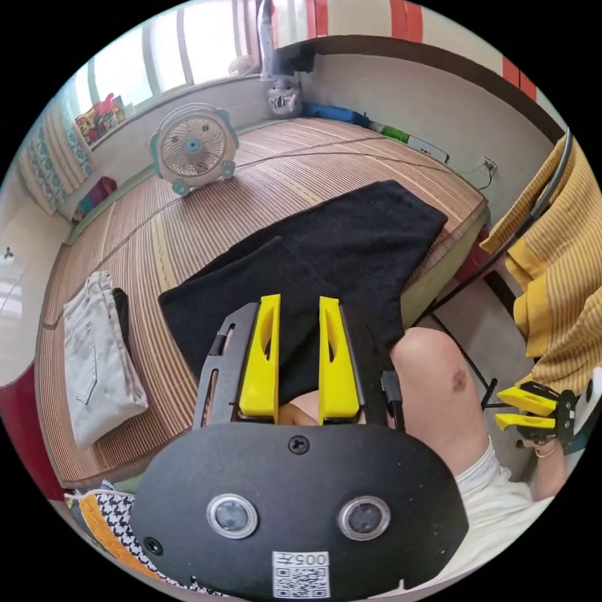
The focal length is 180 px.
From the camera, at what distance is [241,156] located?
701 millimetres

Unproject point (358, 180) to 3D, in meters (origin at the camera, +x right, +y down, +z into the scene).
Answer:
(0.202, -0.425, 0.540)

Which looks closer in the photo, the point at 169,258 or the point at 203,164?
the point at 169,258

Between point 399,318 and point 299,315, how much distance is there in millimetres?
189

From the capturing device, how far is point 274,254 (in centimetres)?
38.8

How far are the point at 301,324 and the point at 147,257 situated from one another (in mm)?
506

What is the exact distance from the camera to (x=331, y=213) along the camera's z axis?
1.445ft

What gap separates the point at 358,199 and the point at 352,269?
249 millimetres

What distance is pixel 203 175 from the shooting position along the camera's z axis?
52.5cm

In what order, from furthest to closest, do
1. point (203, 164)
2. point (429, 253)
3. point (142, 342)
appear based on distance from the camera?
1. point (203, 164)
2. point (429, 253)
3. point (142, 342)

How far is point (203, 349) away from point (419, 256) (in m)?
0.517

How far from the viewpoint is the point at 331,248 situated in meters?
0.395

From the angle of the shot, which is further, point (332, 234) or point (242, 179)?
point (242, 179)

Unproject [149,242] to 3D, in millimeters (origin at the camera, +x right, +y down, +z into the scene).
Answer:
(-493, -195, 448)

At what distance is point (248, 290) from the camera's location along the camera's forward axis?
13.82 inches

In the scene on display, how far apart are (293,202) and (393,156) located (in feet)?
2.250

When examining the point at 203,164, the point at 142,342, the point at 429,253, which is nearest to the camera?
the point at 142,342

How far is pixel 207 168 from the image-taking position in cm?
51.8

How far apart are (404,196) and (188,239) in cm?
65.9

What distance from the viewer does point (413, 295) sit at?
15.05 inches

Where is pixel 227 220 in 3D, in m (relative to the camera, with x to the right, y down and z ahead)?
(-0.210, -0.234, 0.468)

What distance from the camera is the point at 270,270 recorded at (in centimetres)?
37.1

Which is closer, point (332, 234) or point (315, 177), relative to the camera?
point (332, 234)
